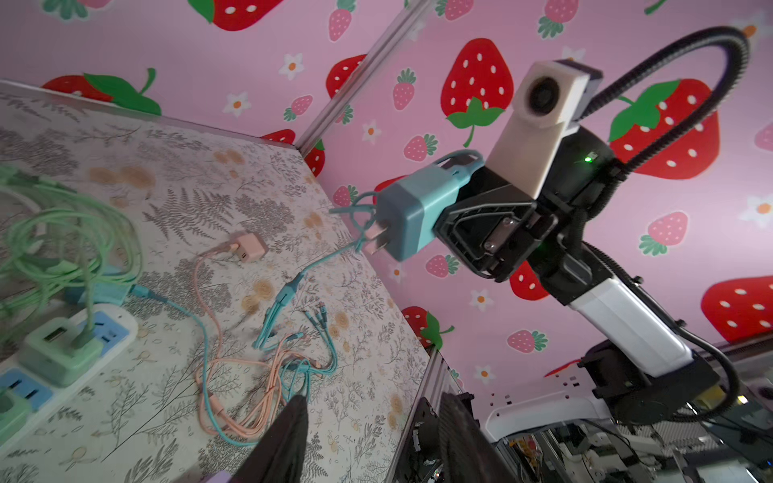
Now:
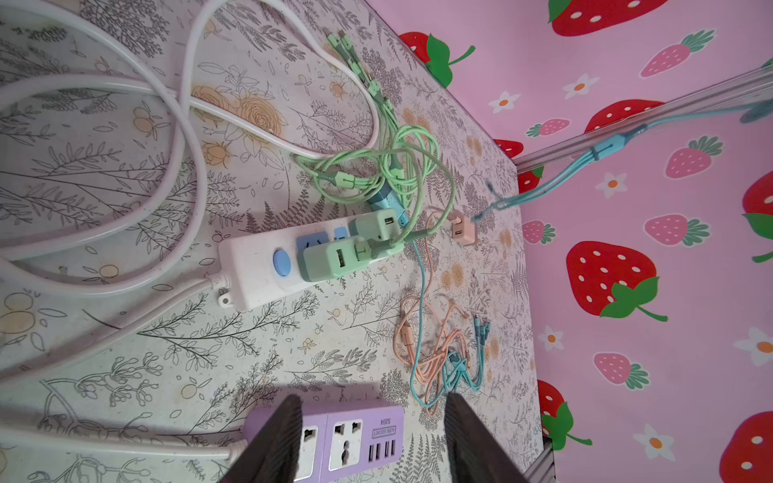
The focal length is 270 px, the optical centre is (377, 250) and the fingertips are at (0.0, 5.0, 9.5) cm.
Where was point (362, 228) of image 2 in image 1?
[28, 359]
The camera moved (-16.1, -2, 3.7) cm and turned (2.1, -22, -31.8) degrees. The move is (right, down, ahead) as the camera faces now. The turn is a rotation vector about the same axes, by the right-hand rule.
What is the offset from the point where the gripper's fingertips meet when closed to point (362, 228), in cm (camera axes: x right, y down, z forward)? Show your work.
Same point in image 1: (28, 359)
Lens distortion: small
Without the rotation = (28, 359) rotated by (-2.1, 22, 31.8) degrees = (212, 217)
Parallax in x = 212 − 362 = -150 px
Pixels from centre = 212 − 377 = -165 px
Depth = (focal length × move right − pixels from centre × move ahead) ÷ parallax = (270 × (-16.1) − (-165) × 3.7) ÷ (-150) = (-4347 − (-610.5)) ÷ (-150) = -3736.5 ÷ (-150) = 24.9 cm
Right of the camera = (x − centre x) × depth ÷ focal length = (362 − 377) × 24.9 ÷ 270 = -1.4 cm
Down from the camera = (y − centre y) × depth ÷ focal length = (228 − 250) × 24.9 ÷ 270 = -2.0 cm
Offset = (right, down, depth) − fingertips = (-1.4, -2.0, 24.9) − (0.0, 5.0, 9.5) = (-1.4, -7.0, 15.4) cm
If I closed now, would that point be between the fingertips? no
